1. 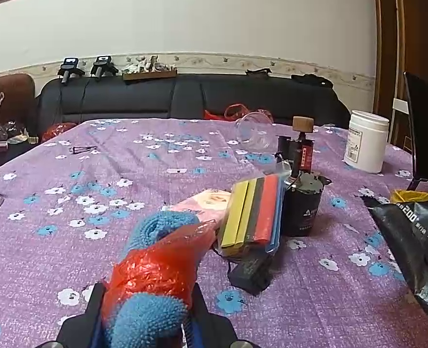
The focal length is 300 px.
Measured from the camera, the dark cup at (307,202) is 0.29 meters away.
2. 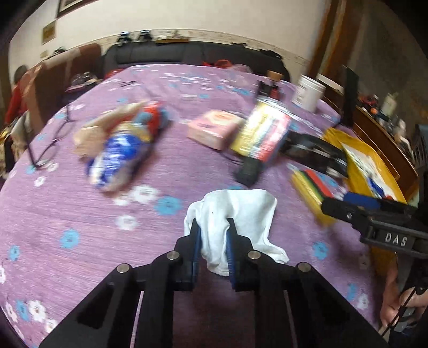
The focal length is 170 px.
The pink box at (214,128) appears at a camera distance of 0.21 meters.
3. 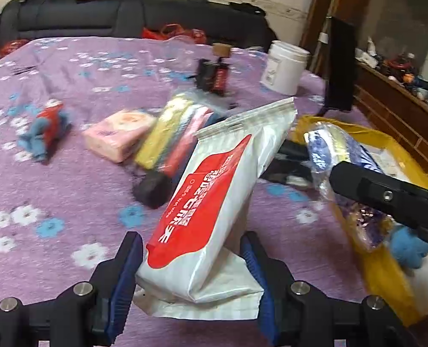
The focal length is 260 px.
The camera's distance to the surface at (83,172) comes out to 0.24 meters.
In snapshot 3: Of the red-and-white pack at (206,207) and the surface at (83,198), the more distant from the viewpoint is the surface at (83,198).
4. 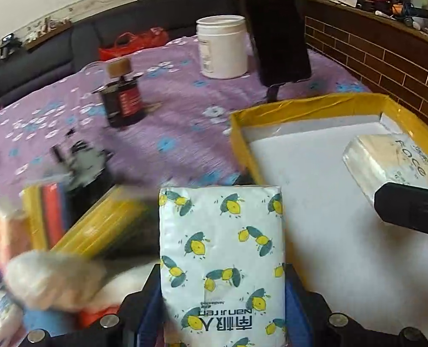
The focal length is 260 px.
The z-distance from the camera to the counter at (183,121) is 0.34 meters.
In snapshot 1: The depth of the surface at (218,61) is 1.77 meters.
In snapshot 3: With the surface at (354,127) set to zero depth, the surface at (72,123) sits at -0.11 meters.
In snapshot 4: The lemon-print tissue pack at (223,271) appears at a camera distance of 0.10 meters.
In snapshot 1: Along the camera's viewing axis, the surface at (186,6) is 1.63 meters out.
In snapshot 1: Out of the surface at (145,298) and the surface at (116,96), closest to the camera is the surface at (145,298).
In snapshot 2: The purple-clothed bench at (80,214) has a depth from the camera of 0.12 meters.
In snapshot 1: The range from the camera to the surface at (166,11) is 1.63 meters.
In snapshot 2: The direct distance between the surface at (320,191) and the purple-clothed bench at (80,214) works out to 0.27 meters.
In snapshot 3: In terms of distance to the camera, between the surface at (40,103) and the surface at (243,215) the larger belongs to the surface at (40,103).
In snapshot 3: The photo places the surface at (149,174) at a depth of 0.23 meters.
